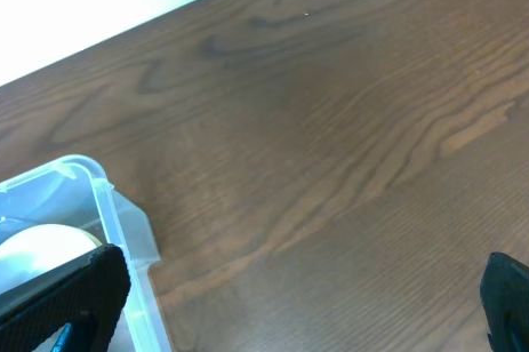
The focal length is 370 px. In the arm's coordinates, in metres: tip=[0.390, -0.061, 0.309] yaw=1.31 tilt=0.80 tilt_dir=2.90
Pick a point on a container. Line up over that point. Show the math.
Container: at (63, 193)
Spot straight below the gripper: (307, 286)
Error right in the image ~ -0.215 m
Error up in the image ~ 0.074 m
Image right, in the arm's axes = (cos(yaw), sin(yaw)) = (cos(1.31), sin(1.31)) = (0.258, 0.966)
Image up, in the arm's axes = (-sin(yaw), cos(yaw)) = (-0.966, 0.258)
Move = error right * image right + error up * image up = -0.215 * (0.258, 0.966) + 0.074 * (-0.966, 0.258) = (-0.127, -0.189) m
Goal = tip + move = (0.390, -0.061) + (-0.127, -0.189) = (0.263, -0.250) m
Length of the move = sqrt((-0.127)**2 + (-0.189)**2) = 0.228 m
Lined up before the move (within 0.02 m)? 0.228 >= 0.02, so no
